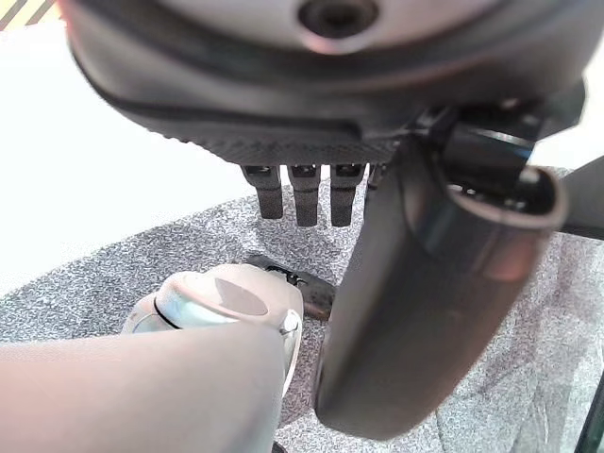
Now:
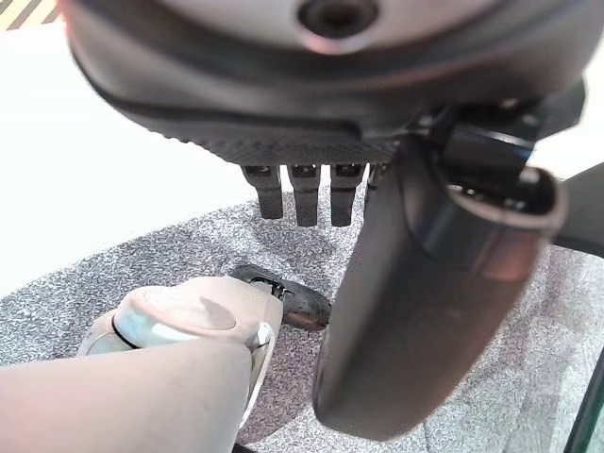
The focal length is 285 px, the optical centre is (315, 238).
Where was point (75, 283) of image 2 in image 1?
[94, 271]
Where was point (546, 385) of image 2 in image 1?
[558, 375]
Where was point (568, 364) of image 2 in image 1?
[580, 354]
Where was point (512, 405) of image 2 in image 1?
[524, 394]
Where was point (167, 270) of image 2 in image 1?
[183, 259]
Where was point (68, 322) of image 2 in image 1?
[86, 309]
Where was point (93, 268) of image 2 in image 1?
[111, 257]
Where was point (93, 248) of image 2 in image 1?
[111, 237]
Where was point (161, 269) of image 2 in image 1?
[177, 258]
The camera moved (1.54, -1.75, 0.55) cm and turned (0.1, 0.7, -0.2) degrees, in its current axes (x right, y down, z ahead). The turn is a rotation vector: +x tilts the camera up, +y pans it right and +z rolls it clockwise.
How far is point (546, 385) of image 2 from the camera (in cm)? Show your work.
In image 1: (558, 375)
Lens distortion: small
Corrected for the turn = (558, 375) rotated by (-0.1, -0.7, 0.2) degrees = (552, 375)
Parallax in y = 375 - 385 = -10 px
Pixels from centre = 375 - 238 = 137 px
Depth = (focal length × move down - pixels from centre × move ahead) / parallax = (285 × (-1.75) - 137 × 0.55) / (-10) = (-498.75 - 75.35) / (-10) = -574.1 / (-10) = 57.4 cm
